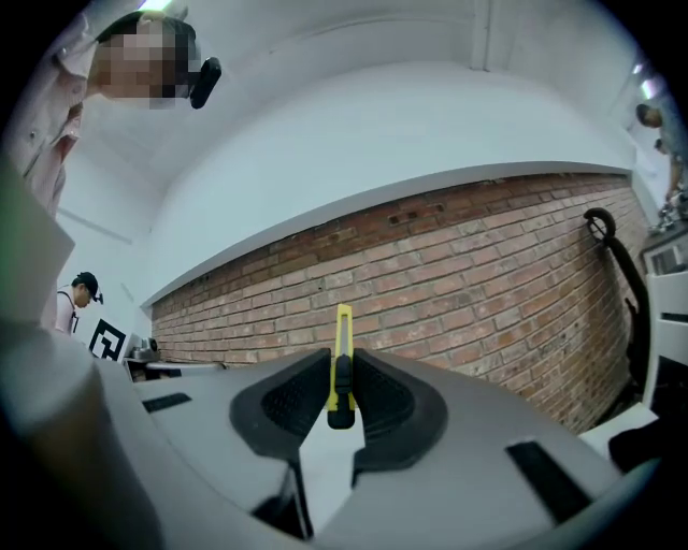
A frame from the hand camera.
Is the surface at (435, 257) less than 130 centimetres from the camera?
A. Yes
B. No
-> A
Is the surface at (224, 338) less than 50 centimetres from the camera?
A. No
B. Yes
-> A
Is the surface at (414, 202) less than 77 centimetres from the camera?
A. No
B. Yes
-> B
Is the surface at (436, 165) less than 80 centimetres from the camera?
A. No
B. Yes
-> B
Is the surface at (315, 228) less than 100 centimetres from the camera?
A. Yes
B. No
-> A
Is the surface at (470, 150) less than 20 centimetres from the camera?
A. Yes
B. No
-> B
